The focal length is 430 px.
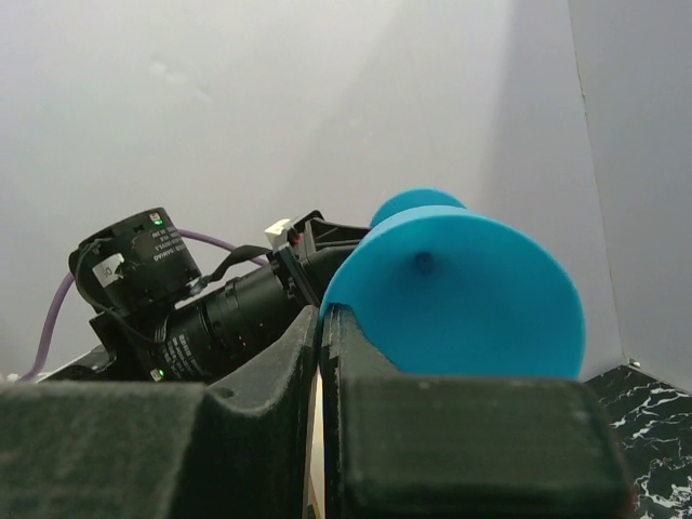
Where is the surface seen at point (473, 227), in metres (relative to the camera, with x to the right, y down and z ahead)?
(0.043, -0.012, 0.145)

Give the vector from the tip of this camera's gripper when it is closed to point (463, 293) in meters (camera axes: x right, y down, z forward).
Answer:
(0.054, -0.005, 0.019)

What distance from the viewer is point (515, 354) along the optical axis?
15.8cm

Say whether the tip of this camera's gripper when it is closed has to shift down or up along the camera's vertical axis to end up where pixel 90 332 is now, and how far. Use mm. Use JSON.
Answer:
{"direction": "down", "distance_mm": 86}

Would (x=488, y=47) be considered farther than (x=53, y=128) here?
Yes

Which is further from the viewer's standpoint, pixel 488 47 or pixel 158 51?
pixel 488 47

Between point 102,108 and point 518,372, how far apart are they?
2.085ft

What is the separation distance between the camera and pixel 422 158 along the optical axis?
689mm

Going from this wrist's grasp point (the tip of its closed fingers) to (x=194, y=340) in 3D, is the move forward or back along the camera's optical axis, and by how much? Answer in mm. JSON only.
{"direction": "forward", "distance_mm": 112}

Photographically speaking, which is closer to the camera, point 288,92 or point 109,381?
point 109,381

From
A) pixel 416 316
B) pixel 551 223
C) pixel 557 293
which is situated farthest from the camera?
pixel 551 223

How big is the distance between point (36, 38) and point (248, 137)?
0.957 ft

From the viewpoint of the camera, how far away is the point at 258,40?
60.8 cm

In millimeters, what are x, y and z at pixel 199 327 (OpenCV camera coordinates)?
(-91, 39, 263)

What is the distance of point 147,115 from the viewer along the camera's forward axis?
0.593m

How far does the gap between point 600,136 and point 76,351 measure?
0.918m

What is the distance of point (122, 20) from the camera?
567mm

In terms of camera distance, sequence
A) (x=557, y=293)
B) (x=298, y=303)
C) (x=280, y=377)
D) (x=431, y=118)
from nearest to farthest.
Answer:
1. (x=280, y=377)
2. (x=557, y=293)
3. (x=298, y=303)
4. (x=431, y=118)

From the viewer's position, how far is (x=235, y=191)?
2.087 feet

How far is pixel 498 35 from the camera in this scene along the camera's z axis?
68.2cm

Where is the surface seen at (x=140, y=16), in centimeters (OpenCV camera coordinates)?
(-28.1, -33.5, 57.1)

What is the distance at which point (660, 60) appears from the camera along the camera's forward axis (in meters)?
0.602

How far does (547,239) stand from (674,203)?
190mm

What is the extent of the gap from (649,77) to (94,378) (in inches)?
30.96

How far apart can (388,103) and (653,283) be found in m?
0.552

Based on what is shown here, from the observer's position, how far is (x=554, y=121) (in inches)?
28.67

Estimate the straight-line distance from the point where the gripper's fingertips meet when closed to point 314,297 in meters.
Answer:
0.087
